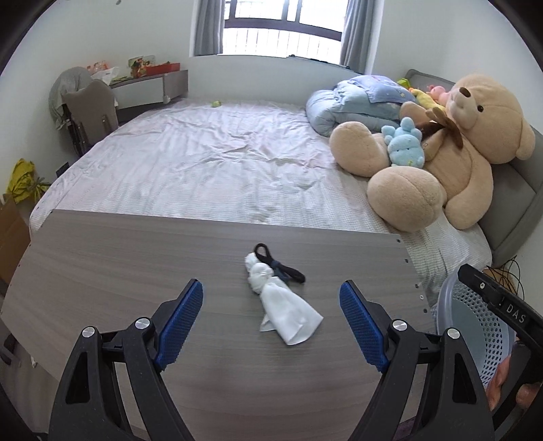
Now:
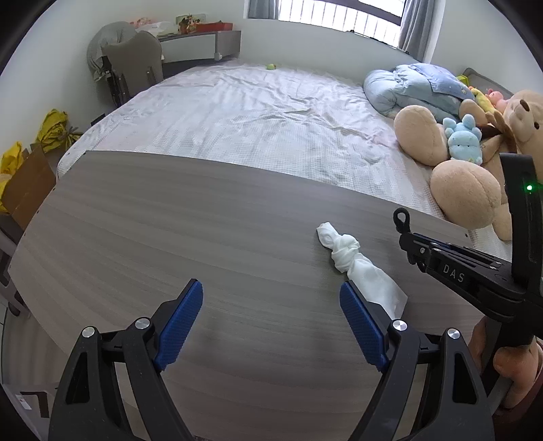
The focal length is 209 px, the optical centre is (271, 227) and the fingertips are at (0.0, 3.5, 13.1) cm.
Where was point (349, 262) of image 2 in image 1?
[260, 286]
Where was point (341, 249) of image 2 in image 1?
[253, 275]
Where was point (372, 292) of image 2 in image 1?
[275, 312]
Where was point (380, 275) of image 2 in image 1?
[286, 296]
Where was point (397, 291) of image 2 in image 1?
[306, 309]
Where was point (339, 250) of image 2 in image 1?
[252, 276]
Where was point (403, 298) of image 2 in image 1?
[313, 315]
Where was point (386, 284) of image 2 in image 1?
[291, 304]
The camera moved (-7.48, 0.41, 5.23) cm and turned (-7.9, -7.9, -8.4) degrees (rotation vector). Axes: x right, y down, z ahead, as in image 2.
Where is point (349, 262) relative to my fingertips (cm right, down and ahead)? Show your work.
Same point in image 1: (260, 286)
Lens distortion: too large to triangulate
Estimated depth ≈ 18.8 cm
Right of the camera ≈ 7.5 cm
Down from the camera ≈ 3.4 cm
Offset = (right, down, depth) - fingertips = (7.5, 3.4, 18.8) - (0.0, 3.5, 13.1) = (7.5, -0.1, 5.7) cm
Between the fingers? no
